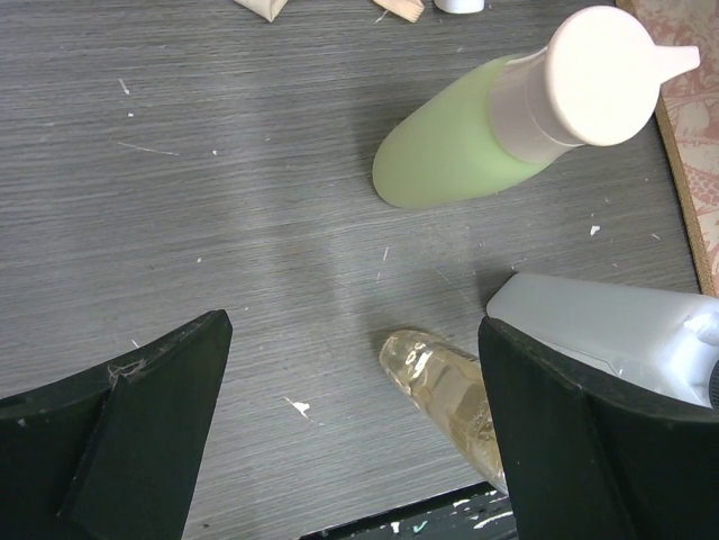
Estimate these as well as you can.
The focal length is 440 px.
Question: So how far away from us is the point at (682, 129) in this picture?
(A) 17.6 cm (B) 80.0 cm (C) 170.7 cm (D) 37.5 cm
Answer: (D) 37.5 cm

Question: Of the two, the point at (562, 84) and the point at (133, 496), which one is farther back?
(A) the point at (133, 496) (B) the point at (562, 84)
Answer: (B) the point at (562, 84)

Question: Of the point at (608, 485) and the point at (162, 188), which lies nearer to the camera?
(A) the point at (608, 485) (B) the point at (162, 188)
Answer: (A) the point at (608, 485)

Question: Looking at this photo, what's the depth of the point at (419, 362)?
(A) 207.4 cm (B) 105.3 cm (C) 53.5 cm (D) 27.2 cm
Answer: (D) 27.2 cm

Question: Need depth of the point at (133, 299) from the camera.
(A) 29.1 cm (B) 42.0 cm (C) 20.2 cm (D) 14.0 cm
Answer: (A) 29.1 cm

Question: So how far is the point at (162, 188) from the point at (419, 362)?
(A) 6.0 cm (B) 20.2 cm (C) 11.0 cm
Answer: (B) 20.2 cm

